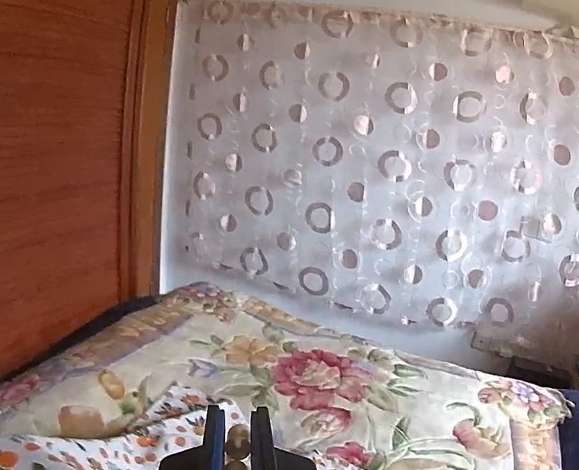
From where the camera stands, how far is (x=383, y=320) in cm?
204.9

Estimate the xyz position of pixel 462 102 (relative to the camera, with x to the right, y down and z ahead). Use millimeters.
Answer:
(789, -629, 1763)

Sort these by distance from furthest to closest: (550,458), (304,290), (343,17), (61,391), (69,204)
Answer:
1. (304,290)
2. (343,17)
3. (69,204)
4. (550,458)
5. (61,391)

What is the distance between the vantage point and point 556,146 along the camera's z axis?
64.15 inches

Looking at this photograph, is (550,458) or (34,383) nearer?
(34,383)

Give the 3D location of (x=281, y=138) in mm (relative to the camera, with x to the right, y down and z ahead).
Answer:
(-30, -481, 2076)

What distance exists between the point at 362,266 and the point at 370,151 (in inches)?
21.92

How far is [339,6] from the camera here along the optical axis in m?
1.870

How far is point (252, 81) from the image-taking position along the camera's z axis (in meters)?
2.070

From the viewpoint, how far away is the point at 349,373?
113.1 cm

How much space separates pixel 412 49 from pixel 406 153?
50.4 cm

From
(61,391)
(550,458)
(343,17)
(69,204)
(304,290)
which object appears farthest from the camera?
(304,290)

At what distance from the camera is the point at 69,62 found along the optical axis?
0.950m

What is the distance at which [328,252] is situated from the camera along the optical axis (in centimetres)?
209.4

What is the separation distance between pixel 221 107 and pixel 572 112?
68.17 inches

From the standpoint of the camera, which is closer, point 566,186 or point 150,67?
point 566,186

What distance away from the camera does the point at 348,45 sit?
1.889 m

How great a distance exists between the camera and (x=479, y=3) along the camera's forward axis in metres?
1.664

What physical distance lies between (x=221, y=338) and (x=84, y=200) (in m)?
0.571

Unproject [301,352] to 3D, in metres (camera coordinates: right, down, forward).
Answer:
(0.037, 0.345, 1.218)

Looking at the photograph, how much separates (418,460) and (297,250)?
1429 mm

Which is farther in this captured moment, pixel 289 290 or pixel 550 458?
pixel 289 290

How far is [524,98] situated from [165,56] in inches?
70.11
